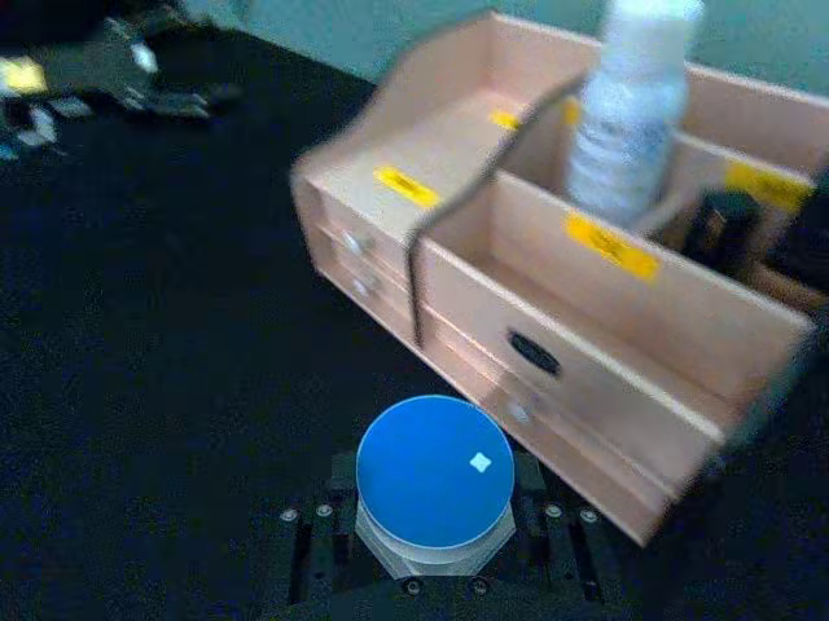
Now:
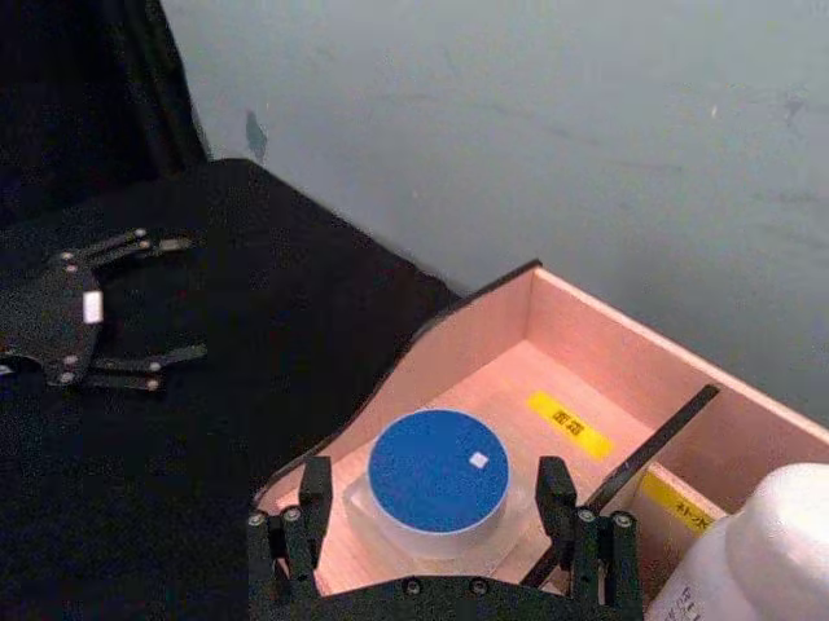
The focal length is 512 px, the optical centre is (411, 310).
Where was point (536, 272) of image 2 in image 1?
[492, 15]
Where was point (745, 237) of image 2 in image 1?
out of view
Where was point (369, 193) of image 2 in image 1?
[353, 31]
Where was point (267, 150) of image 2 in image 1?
[252, 15]
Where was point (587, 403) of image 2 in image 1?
hidden
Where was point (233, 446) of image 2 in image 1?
[261, 213]
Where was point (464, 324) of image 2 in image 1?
[440, 52]
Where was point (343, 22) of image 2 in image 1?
out of view
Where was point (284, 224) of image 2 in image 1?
[277, 74]
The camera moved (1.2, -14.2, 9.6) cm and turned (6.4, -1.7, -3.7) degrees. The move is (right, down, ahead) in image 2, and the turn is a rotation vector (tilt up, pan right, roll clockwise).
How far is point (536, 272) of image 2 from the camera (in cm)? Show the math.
In image 1: (492, 15)
Lens distortion: small
With the camera's turn undone = (492, 15) rotated by (-6.4, 1.7, 3.7) degrees = (519, 91)
Parallax in y = 91 - 272 = -181 px
Pixels from centre = 91 - 310 = -219 px
Depth = (focal length * move down - pixels from centre * move ahead) / parallax = (512 * (-14.2) - (-219) * 9.6) / (-181) = (-7270.4 - (-2102.4)) / (-181) = -5168 / (-181) = 28.6 cm
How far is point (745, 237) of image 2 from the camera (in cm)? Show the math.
In image 1: out of view, so can't triangulate
Estimated depth ~ 26.7 cm
